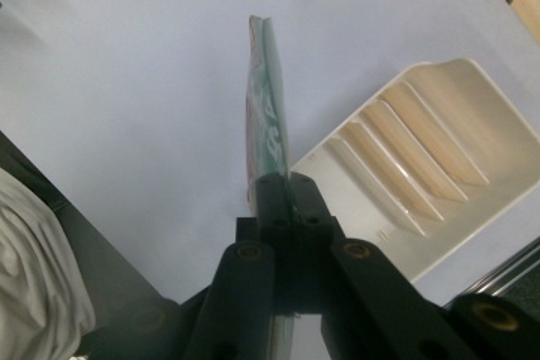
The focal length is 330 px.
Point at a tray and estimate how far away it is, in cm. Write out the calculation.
Position in the image: (506, 143)
Opposite edges: (370, 99), (478, 230)
Apparent size = sqrt((478 - 370)**2 + (230 - 99)**2) = 170 px
Physical size ~ 15.1 cm
Depth = focal length * physical size / apparent size = 330 * 15.1 / 170 = 29.3 cm
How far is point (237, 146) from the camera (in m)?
0.367
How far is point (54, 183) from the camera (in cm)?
38.7
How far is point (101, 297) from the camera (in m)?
0.528
